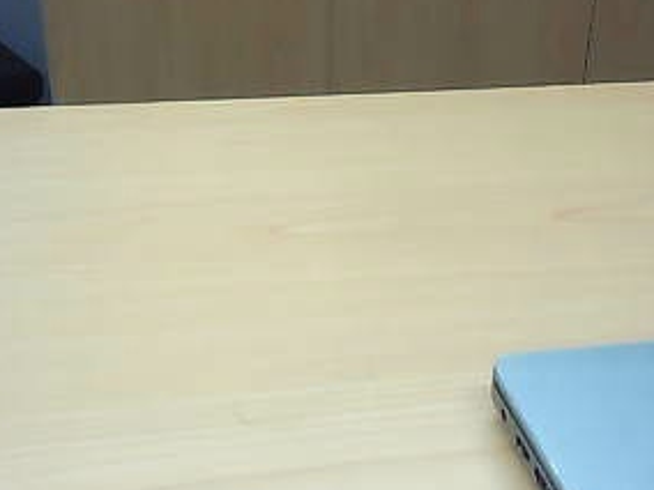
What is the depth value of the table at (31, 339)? 17.5 inches.
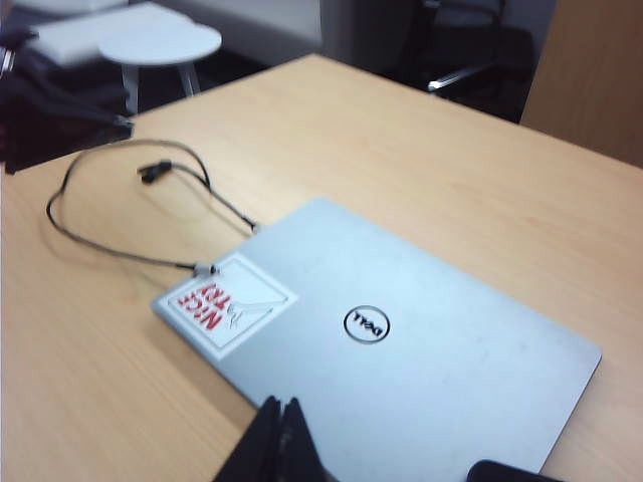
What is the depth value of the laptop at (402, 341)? 15.1 inches.
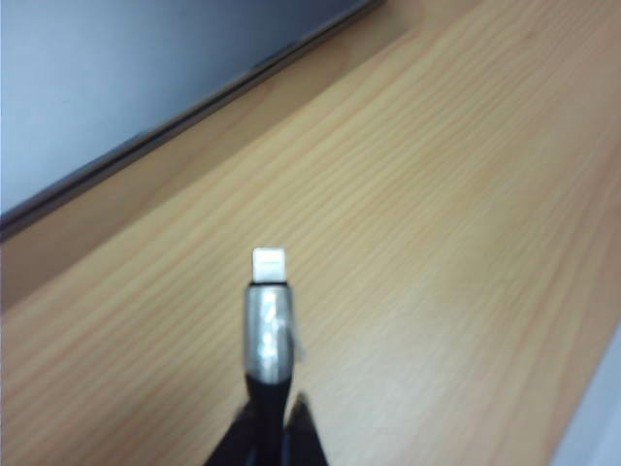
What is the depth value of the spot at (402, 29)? 9.7 inches.
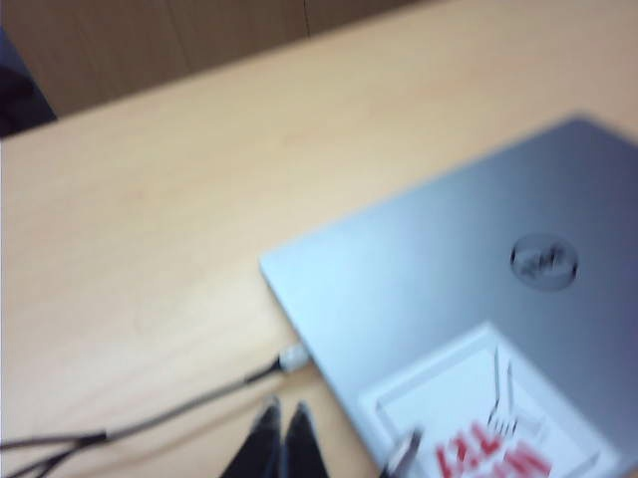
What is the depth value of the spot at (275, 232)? 14.9 inches.
